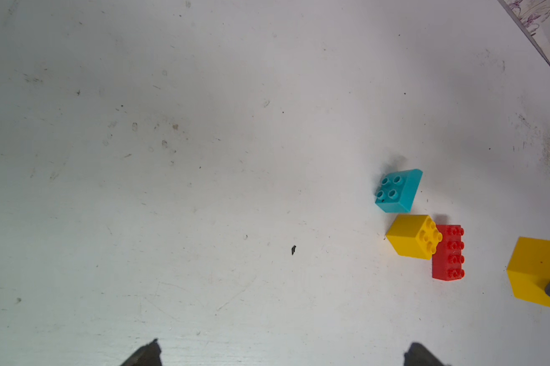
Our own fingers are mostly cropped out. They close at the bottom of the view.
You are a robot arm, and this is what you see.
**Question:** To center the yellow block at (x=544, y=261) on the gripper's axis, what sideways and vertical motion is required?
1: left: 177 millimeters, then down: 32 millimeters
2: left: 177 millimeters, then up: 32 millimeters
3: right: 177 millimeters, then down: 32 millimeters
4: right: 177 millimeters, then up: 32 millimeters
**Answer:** 3

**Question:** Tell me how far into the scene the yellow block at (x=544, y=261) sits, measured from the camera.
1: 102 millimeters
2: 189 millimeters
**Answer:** 2

